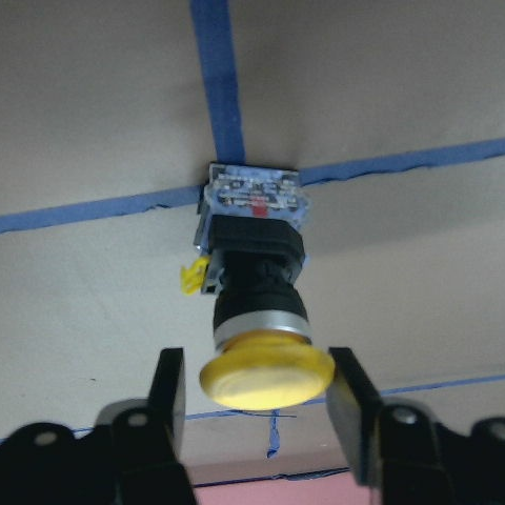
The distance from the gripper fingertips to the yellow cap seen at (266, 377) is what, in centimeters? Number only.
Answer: 2.9
